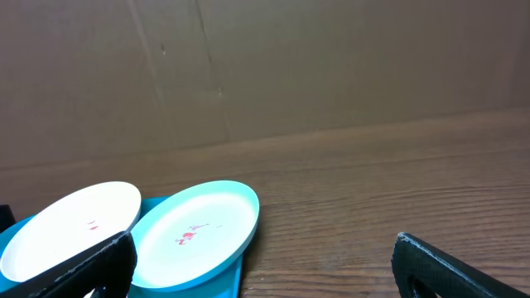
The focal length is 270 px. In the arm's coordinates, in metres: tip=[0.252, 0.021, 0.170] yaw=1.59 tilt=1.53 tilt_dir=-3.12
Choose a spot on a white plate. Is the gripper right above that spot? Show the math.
White plate: at (96, 212)
Spot straight below the gripper: below the image
Error right in the image ≈ -0.309 m
Error up in the image ≈ 0.274 m
Image right, in the arm's axes = (cos(yaw), sin(yaw)) = (cos(1.59), sin(1.59)) = (-0.019, 1.000)
Image up, in the arm's axes = (-sin(yaw), cos(yaw)) = (-1.000, -0.019)
Move = error right × image right + error up × image up = -0.309 × (-0.019, 1.000) + 0.274 × (-1.000, -0.019) = (-0.268, -0.314) m
New position = tip + move = (0.252, 0.021) + (-0.268, -0.314) = (-0.016, -0.293) m
Length of the move = √((-0.268)² + (-0.314)²) = 0.413 m
Lined up (within 0.02 m)? 0.413 ≥ 0.02, so no
